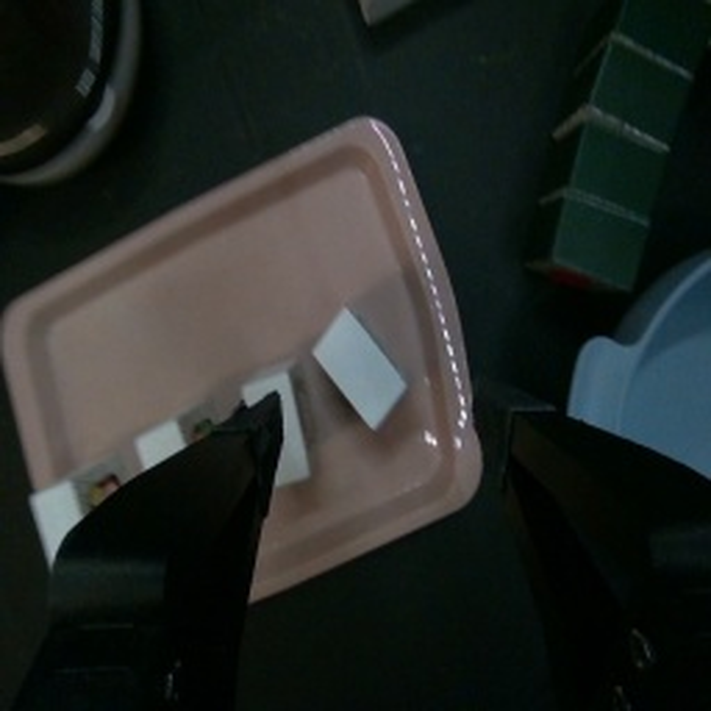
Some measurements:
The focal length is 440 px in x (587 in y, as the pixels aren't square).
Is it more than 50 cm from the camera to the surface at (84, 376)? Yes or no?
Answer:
No
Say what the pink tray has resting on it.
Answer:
Several small white blocks or boxes are resting on the pink tray.
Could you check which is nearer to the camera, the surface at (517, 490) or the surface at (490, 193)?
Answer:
surface at (517, 490)
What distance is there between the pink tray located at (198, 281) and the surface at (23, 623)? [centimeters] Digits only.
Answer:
19.1
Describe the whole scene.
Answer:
A pinkish tray with small white blocks on it sits on a dark surface, with the dark jaws of a gripper reaching in from the bottom. A row of green box-like items is at the upper right, and part of a light blue container shows at the right edge. A dark rounded object is partly visible in the upper left corner.
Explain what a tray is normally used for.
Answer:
A tray is normally used for holding or carrying items.
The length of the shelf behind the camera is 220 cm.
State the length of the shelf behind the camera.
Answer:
220 cm
